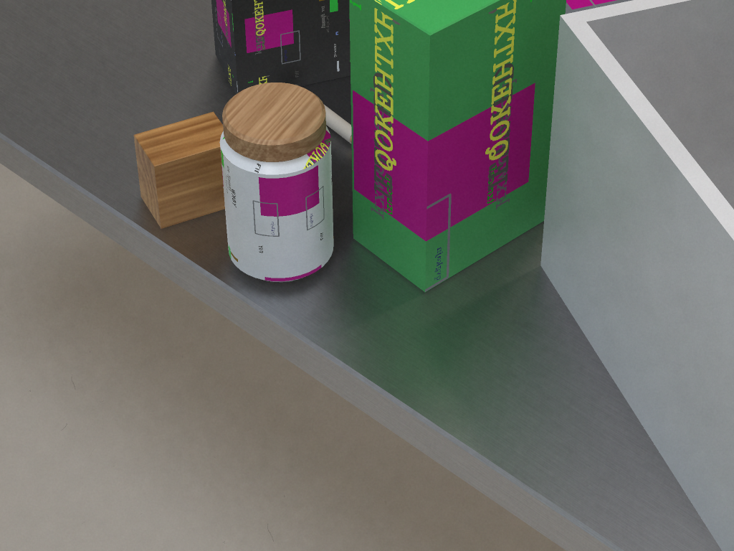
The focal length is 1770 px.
Question: How far from the spot at <515, 41> is the jar at pixel <277, 181>?
Answer: ~5.8 in

Question: Give me the depth of the block at pixel <181, 169>.
Answer: ~40.1 in

Question: Depth reading at the jar at pixel <277, 181>?
Answer: ~37.3 in

Question: The spot at <572, 379> and the spot at <337, 146>: which of them is farther from the lens?
Answer: the spot at <337, 146>

Question: Please tell me whether the spot at <701, 358> or the spot at <511, 118> is farther from the camera.
Answer: the spot at <511, 118>

Question: Give me the depth of the spot at <183, 293>.
Answer: ~75.8 in

Question: From this vantage point, how far off is the spot at <515, 41>?
Answer: ~36.6 in

